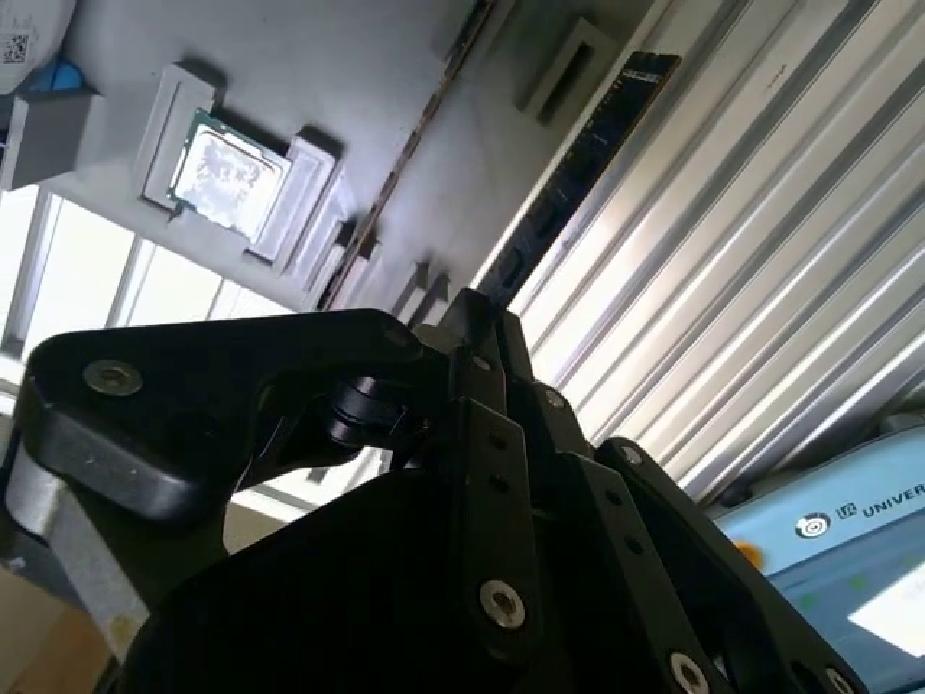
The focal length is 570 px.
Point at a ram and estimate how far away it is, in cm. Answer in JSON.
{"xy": [578, 166], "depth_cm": 14.4}
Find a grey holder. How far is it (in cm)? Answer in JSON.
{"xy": [347, 88], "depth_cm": 20.9}
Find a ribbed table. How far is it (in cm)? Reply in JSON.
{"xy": [752, 259], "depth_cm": 25.5}
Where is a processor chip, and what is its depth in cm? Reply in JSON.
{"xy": [226, 166], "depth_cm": 21.2}
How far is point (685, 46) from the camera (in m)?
0.214
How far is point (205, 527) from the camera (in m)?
0.071
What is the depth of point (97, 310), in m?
0.259
